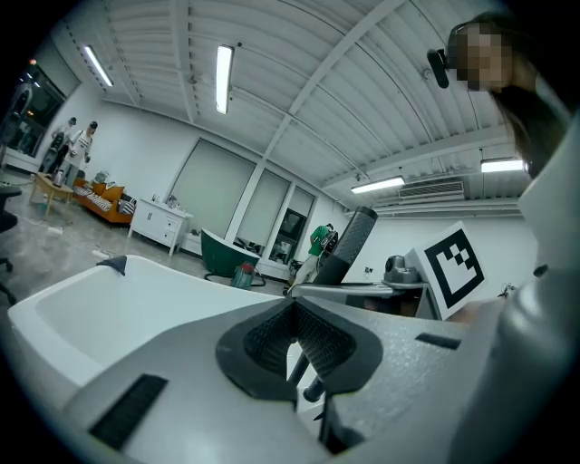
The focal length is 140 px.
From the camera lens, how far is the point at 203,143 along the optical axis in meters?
2.604

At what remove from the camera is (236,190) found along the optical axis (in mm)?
3038

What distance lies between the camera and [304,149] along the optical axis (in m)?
2.575

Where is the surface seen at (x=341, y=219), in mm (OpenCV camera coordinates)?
(1570, -348, 4151)

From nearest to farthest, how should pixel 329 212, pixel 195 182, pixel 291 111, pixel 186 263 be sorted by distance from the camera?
pixel 291 111
pixel 186 263
pixel 195 182
pixel 329 212

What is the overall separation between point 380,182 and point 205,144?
3.886m

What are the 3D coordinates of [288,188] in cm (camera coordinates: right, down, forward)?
(-6.9, -110.7, 352.0)

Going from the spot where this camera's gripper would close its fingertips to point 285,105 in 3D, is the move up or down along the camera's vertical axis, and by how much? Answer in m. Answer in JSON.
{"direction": "up", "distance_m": 2.002}

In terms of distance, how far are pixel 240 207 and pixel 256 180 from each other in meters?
0.760

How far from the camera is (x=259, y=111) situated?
6.291 feet

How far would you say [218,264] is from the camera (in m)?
2.244

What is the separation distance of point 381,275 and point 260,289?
2.776 metres

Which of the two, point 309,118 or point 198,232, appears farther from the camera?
point 198,232

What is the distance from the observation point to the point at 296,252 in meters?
3.705

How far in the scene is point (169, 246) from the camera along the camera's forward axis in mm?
1987

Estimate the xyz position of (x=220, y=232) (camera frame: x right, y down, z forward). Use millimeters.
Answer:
(-1617, 38, 2933)

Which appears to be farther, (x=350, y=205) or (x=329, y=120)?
(x=350, y=205)

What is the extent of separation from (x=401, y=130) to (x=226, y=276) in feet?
12.074

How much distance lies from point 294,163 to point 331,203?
5.294ft

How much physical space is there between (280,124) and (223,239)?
7.994 feet

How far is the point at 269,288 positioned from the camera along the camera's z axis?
266.9cm

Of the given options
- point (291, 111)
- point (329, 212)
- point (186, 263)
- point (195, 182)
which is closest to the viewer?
point (291, 111)

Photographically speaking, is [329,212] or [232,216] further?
[329,212]

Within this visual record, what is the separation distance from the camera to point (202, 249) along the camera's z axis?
221.5cm

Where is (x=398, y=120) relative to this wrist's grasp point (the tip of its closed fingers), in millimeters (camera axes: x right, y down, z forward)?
(1405, -1507, 1121)

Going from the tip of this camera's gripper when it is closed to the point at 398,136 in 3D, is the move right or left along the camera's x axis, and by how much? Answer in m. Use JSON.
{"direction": "right", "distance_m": 1.546}

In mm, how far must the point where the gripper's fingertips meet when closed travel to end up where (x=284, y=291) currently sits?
2920
